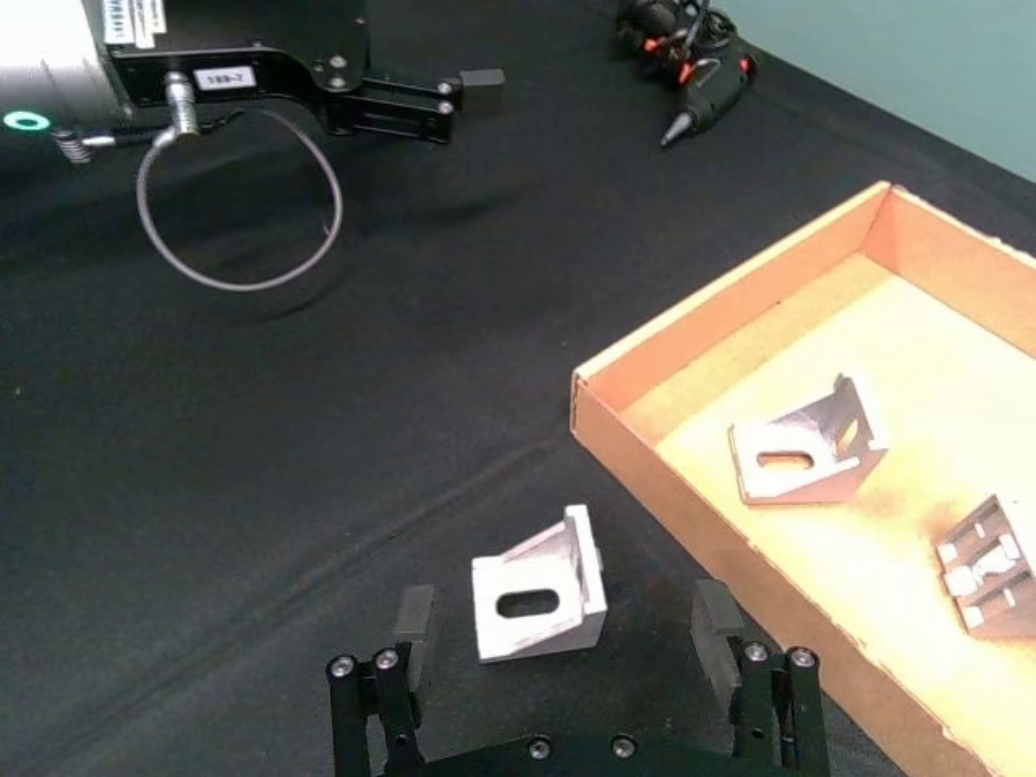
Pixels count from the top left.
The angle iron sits 8.7 inches from the camera.
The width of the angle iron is 1.5 inches.
